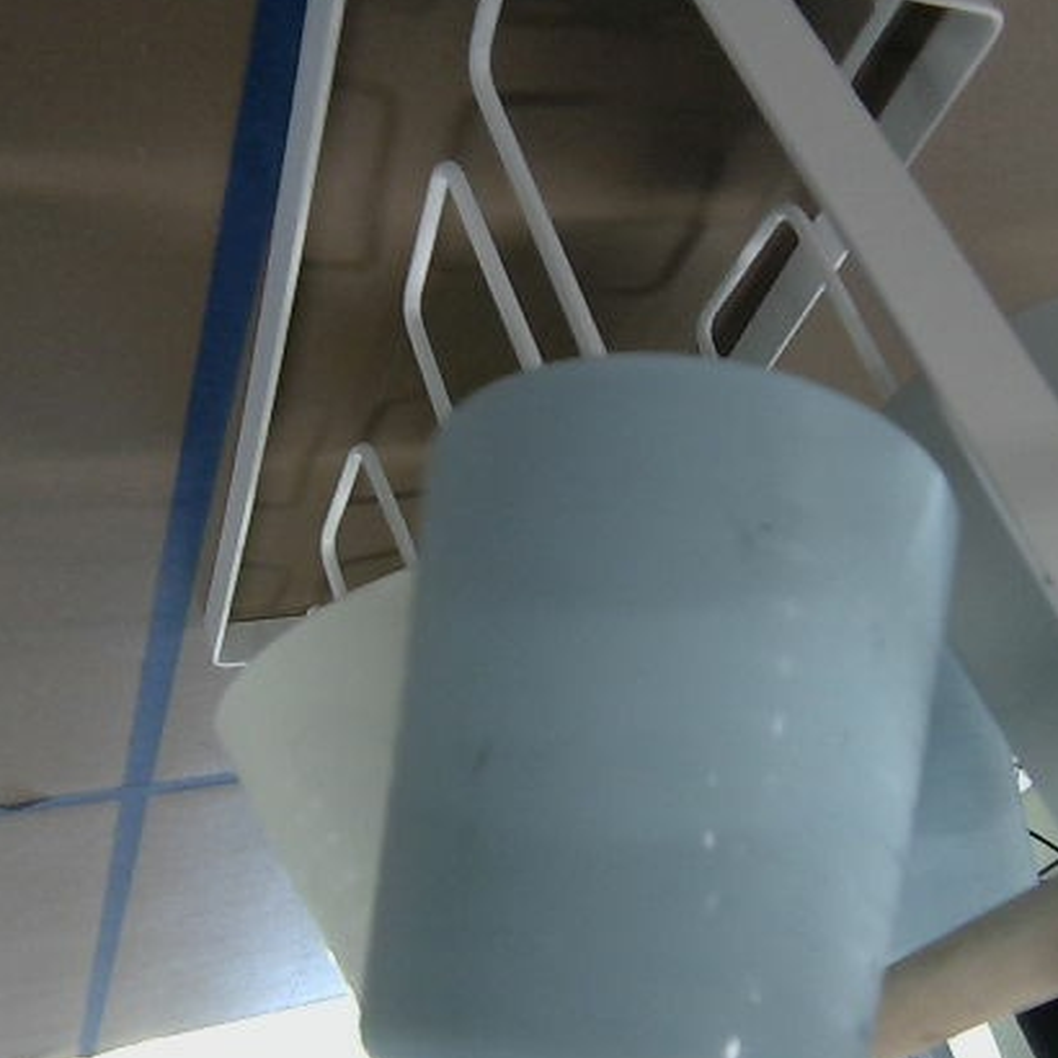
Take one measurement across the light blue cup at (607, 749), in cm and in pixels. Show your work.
Actual size ≈ 6.5 cm
Endpoints: (404, 718), (914, 796)
Size in pixels = sqrt((914 - 404)^2 + (796 - 718)^2) = 516 px
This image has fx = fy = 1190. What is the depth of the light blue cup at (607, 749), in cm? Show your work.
Depth = focal length * actual size / size in pixels = 1190 * 6.5 / 516 = 15.0 cm
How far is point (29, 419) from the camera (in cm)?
25.9
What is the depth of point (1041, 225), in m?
0.31
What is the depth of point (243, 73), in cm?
20.5
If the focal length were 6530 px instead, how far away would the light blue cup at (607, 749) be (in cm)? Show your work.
Depth = focal length * actual size / size in pixels = 6530 * 6.5 / 516 = 82.3 cm
